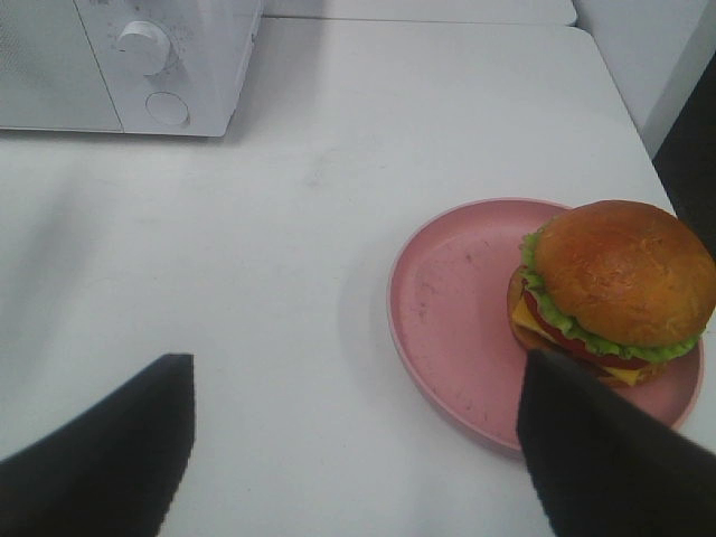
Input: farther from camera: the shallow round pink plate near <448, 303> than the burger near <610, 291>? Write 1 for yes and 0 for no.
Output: 1
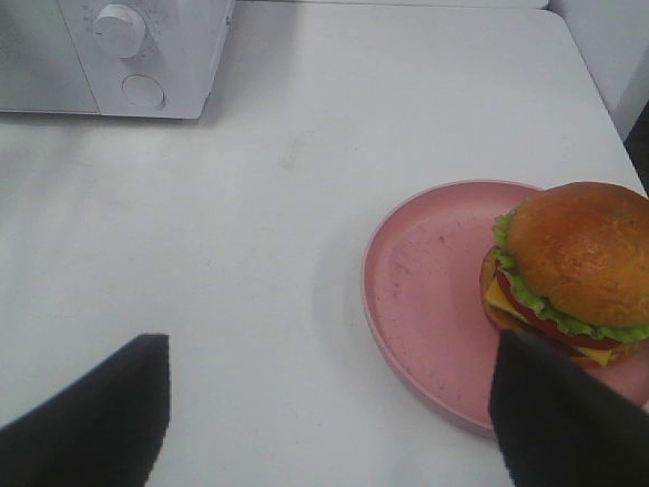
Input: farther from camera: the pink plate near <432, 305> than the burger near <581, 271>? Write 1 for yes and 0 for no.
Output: 1
